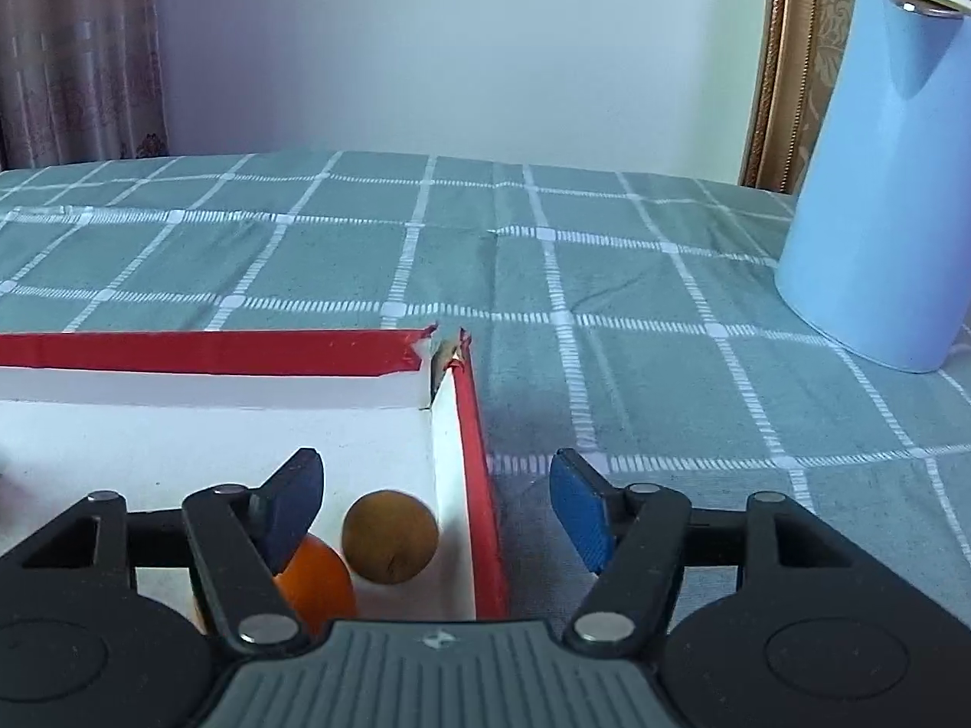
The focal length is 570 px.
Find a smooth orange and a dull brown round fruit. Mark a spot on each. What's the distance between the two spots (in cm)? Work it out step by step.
Smooth orange: at (318, 585), depth ~ 13.0 cm
Dull brown round fruit: at (390, 533), depth ~ 15.5 cm
Offset across the image ~ 1.7 cm
Depth offset = 15.5 - 13.0 = 2.5 cm
Straight-line distance = sqrt(offset across the image**2 + depth offset**2) = sqrt(1.7**2 + 2.5**2) = 3.0 cm
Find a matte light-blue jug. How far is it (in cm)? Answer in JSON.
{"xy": [884, 257], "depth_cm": 26.0}
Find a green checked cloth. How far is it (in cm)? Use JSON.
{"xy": [632, 329], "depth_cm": 29.3}
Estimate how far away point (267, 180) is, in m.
0.470
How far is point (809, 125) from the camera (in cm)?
69.6
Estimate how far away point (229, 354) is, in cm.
21.8
